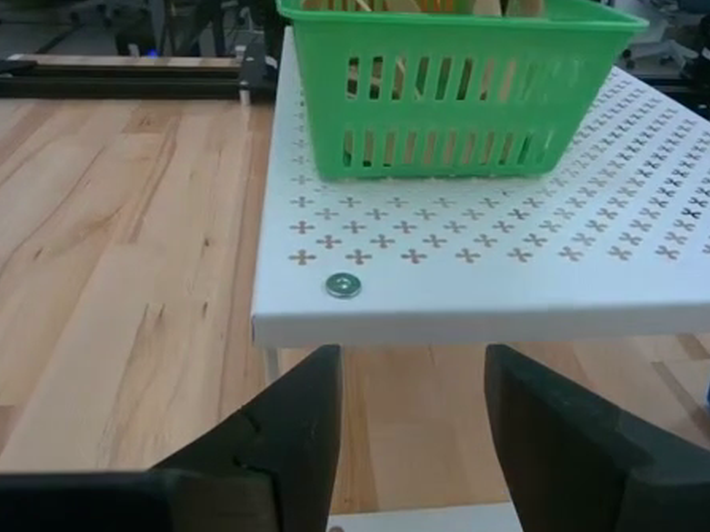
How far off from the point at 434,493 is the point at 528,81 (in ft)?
0.591

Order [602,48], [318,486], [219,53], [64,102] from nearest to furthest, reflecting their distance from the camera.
[318,486], [602,48], [64,102], [219,53]

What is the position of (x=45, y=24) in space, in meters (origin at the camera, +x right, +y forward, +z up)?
(-2.417, 4.106, 1.887)

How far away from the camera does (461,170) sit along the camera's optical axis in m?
0.192

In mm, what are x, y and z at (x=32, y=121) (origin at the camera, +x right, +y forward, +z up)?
(-351, 572, 157)

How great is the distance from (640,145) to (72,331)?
327 millimetres

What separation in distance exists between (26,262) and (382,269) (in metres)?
0.327

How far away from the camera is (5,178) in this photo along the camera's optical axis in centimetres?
46.6

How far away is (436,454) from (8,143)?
0.520 metres

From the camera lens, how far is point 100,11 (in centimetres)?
431.0

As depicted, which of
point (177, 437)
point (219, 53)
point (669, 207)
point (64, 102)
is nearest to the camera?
point (669, 207)

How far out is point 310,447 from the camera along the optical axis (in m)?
0.072

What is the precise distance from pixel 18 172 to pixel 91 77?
0.236m

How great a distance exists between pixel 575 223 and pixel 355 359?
0.166m

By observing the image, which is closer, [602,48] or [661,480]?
[661,480]

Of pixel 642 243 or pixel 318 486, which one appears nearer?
pixel 318 486

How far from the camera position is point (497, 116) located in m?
0.177

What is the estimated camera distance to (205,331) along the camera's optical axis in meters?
0.318

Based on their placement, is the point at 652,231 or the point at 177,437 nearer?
the point at 652,231

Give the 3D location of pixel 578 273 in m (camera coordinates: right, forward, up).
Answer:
(0.065, 0.147, -0.002)

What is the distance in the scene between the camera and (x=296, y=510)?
0.216 ft

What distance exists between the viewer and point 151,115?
1.961ft

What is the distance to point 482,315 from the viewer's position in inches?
5.28
